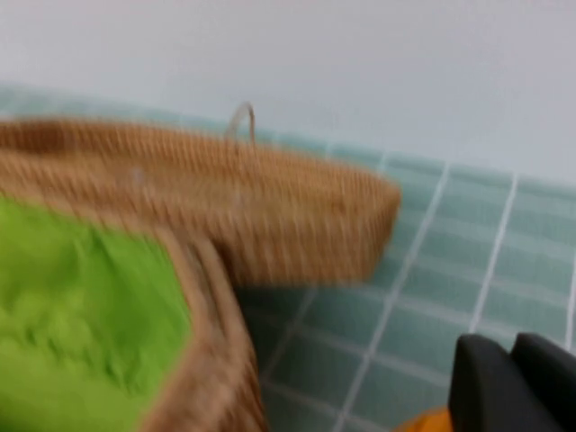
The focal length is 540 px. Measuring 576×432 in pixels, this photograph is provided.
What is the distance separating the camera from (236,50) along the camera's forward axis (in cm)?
42.5

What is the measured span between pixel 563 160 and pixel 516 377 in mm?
312

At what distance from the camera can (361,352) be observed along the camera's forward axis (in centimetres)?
27.4

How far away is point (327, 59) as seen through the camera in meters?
0.40

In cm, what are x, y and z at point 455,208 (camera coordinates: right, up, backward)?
(11.5, 0.9, -35.6)

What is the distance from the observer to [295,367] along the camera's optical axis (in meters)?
0.27

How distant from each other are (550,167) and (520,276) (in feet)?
0.33

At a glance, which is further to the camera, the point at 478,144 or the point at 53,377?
the point at 478,144

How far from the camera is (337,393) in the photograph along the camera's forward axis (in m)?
0.26

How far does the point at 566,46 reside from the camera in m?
0.32

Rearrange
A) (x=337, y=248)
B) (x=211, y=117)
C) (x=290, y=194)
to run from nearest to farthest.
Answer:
1. (x=337, y=248)
2. (x=290, y=194)
3. (x=211, y=117)

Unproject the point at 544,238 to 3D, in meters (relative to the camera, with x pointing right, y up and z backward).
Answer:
(0.159, -0.010, -0.331)

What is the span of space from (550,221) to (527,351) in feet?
0.88

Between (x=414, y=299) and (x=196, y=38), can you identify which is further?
(x=196, y=38)

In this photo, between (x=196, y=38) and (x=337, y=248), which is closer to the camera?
(x=337, y=248)

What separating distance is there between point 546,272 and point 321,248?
0.15 meters

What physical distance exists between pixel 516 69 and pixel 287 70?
0.16 meters

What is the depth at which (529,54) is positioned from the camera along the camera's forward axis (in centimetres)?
33.4

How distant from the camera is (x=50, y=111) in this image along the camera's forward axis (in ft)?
1.48

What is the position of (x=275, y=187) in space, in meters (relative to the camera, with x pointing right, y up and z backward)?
(-0.003, 0.023, -0.355)

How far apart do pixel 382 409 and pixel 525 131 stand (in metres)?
0.22

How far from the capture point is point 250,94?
44.2 centimetres

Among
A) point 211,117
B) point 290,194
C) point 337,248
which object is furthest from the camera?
point 211,117
